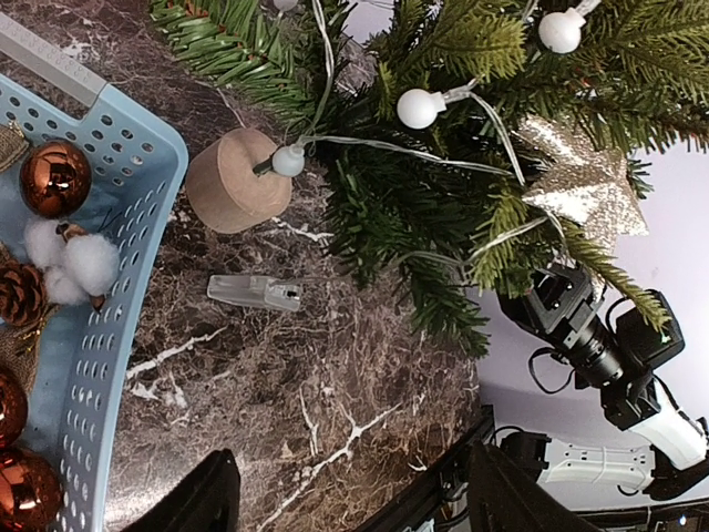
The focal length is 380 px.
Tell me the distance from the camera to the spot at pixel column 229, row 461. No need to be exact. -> About 83 mm
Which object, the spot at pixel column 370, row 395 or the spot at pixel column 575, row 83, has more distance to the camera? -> The spot at pixel column 370, row 395
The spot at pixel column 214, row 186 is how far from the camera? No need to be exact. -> About 263 mm
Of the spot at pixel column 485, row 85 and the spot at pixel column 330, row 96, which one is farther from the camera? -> The spot at pixel column 330, row 96
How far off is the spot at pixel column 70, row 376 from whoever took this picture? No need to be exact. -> About 180 mm
